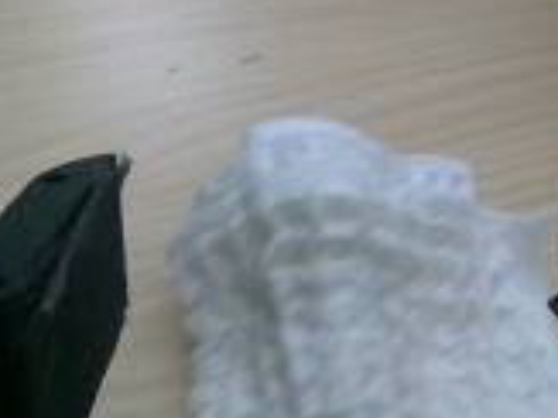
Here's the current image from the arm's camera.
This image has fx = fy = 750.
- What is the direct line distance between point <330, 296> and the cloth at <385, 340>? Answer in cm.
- 1.7 centimeters
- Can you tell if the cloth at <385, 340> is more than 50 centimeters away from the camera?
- No
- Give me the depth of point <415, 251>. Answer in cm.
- 19.5 centimeters
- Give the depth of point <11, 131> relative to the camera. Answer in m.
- 0.274 meters
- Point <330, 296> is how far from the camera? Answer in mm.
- 186 millimeters
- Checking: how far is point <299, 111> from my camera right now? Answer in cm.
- 28.5 centimeters
